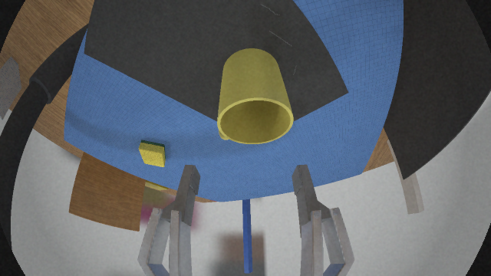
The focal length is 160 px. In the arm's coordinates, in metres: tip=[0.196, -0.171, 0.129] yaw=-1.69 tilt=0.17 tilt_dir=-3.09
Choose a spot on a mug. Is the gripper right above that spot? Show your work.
Mug: at (250, 84)
Spot straight below the gripper: (242, 67)
Offset right in the image ≈ 0.006 m
Offset up in the image ≈ 0.027 m, after correcting for the viewing angle (in raw pixels, the point is below the landing spot)
Image right, in the arm's axes = (cos(yaw), sin(yaw)) = (cos(-1.69), sin(-1.69)) = (-0.119, -0.993)
Image up, in the arm's axes = (-sin(yaw), cos(yaw)) = (0.993, -0.119)
Move = offset right × image right + offset up × image up = 0.006 × (-0.119, -0.993) + 0.027 × (0.993, -0.119) = (0.026, -0.009) m
Target = tip + move = (0.196, -0.171) + (0.026, -0.009) = (0.222, -0.180) m
Distance to move = √(0.026² + (-0.009)²) = 0.028 m
Lined up (within 0.02 m)? 0.028 ≥ 0.02, so no
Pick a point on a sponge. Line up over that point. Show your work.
Sponge: at (153, 153)
Spot straight below the gripper: (242, 67)
Offset right in the image ≈ -0.226 m
Offset up in the image ≈ -0.201 m
Image right, in the arm's axes = (cos(yaw), sin(yaw)) = (cos(-1.69), sin(-1.69)) = (-0.119, -0.993)
Image up, in the arm's axes = (-sin(yaw), cos(yaw)) = (0.993, -0.119)
Move = offset right × image right + offset up × image up = -0.226 × (-0.119, -0.993) + (-0.201) × (0.993, -0.119) = (-0.173, 0.248) m
Target = tip + move = (0.196, -0.171) + (-0.173, 0.248) = (0.023, 0.077) m
Distance to move = √((-0.173)² + 0.248²) = 0.302 m
Lined up to begin with (within 0.02 m)? 0.302 ≥ 0.02, so no
